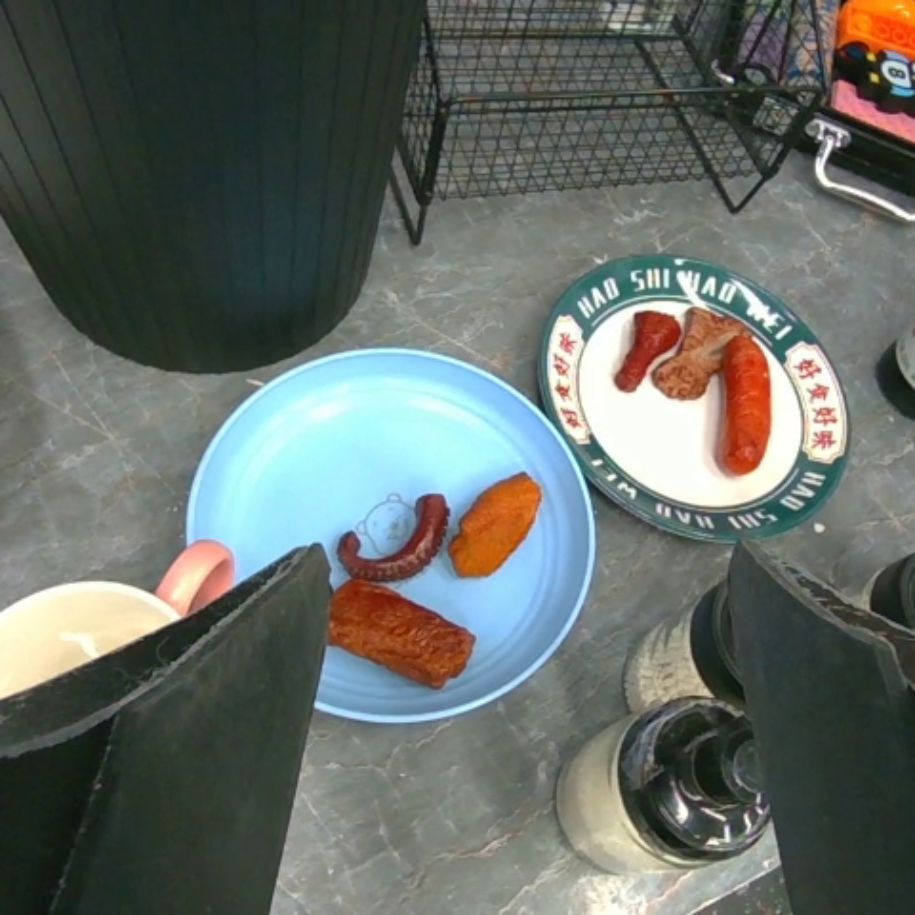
Q: If the photo is flipped horizontally, on which side of the pink-handled mug would the shaker appear: right or left?
A: left
Q: On which side of the pink-handled mug, right or left as the camera sees it, should a brace go so it doesn't tip when the gripper pushes it sideways?
A: left
Q: Of the gripper's right or left sides in the wrist camera view, which one has the shaker?
A: right
